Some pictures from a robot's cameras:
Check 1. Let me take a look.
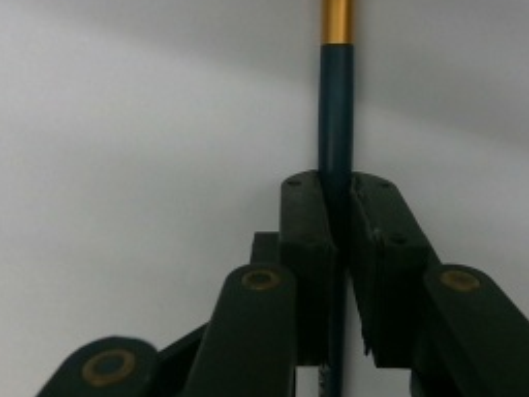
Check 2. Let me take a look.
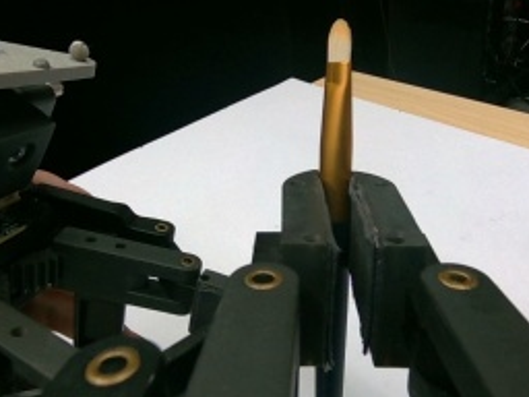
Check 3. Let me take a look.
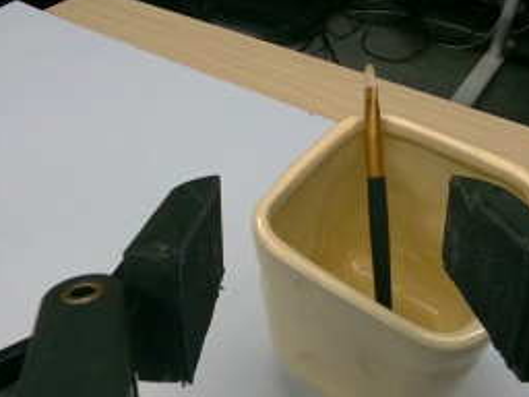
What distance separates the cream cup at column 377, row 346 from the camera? 129 mm
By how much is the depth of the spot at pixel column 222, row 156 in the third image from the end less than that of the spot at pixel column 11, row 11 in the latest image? 401 mm
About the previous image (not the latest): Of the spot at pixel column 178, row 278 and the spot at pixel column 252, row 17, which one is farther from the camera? the spot at pixel column 252, row 17
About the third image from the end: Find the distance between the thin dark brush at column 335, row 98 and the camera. 96 mm
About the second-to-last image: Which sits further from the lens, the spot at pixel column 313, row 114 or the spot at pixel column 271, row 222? the spot at pixel column 313, row 114
